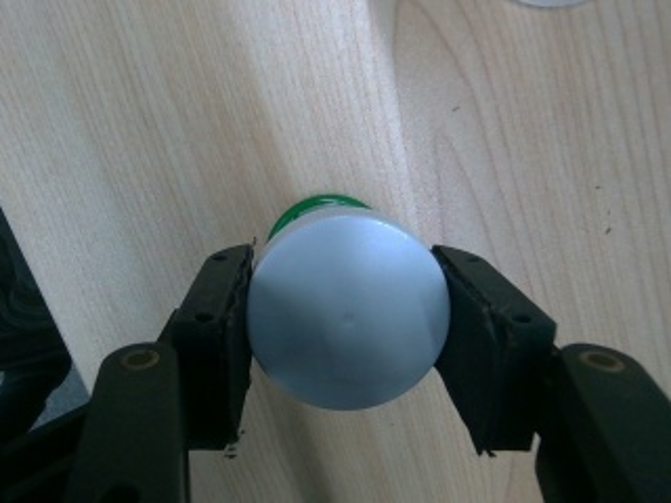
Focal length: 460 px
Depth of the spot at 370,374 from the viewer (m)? 0.088 metres.
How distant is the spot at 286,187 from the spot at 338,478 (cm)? 10.2 centimetres.
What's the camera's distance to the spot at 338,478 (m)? 0.159 metres.
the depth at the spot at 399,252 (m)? 0.085 metres.
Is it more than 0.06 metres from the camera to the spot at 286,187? Yes.
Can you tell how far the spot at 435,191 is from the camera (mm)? 140 millimetres.
